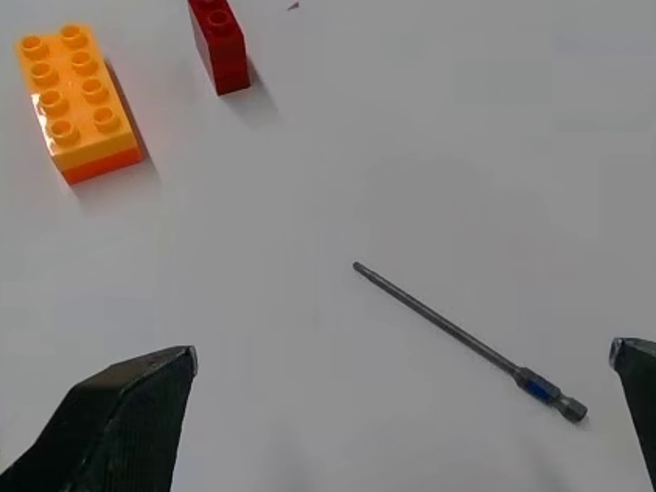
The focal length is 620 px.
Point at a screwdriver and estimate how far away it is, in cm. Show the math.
Location: (533, 383)
Endpoints: (353, 263), (583, 417)
Size in the image = sqrt((583 - 353)^2 + (417 - 263)^2) = 277 px
Actual size: about 9.7 cm
Depth = focal length * actual size / size in the image = 620 * 9.7 / 277 = 21.7 cm
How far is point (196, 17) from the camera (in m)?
0.244
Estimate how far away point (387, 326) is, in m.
0.221
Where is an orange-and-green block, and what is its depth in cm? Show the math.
Location: (89, 134)
Endpoints: (35, 114), (115, 87)
Size in the image = sqrt((115 - 35)^2 + (114 - 87)^2) = 84 px
Actual size: about 3.2 cm
Depth = focal length * actual size / size in the image = 620 * 3.2 / 84 = 23.6 cm
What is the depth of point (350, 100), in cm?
26.3
